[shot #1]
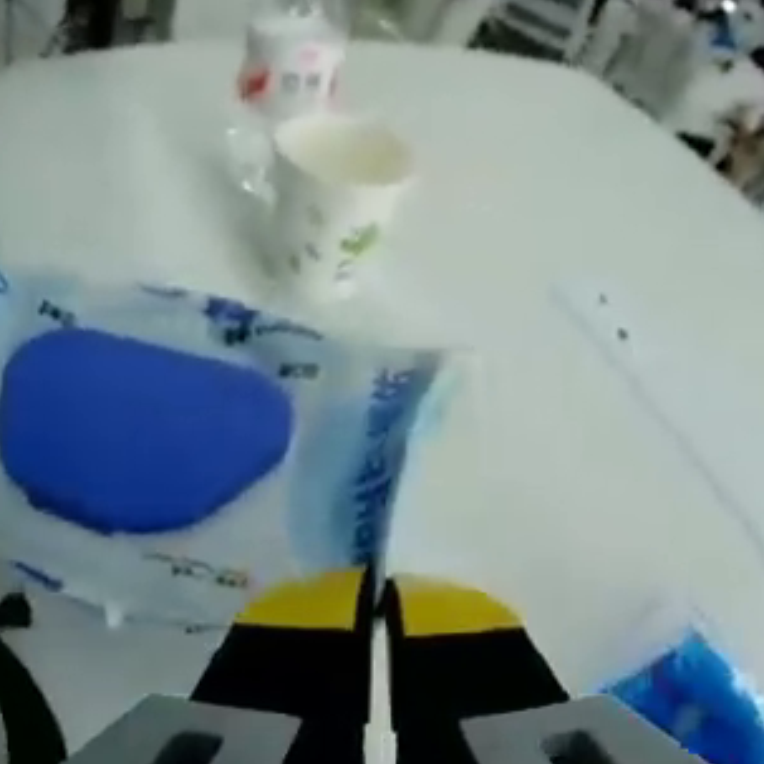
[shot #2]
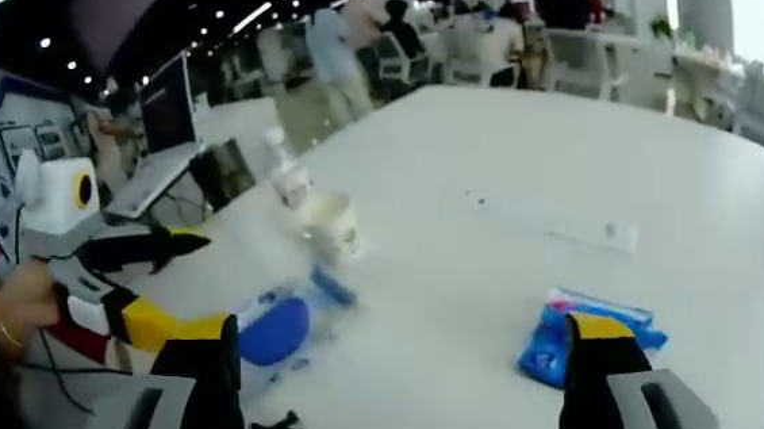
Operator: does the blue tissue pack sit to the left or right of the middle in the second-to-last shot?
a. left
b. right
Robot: a. left
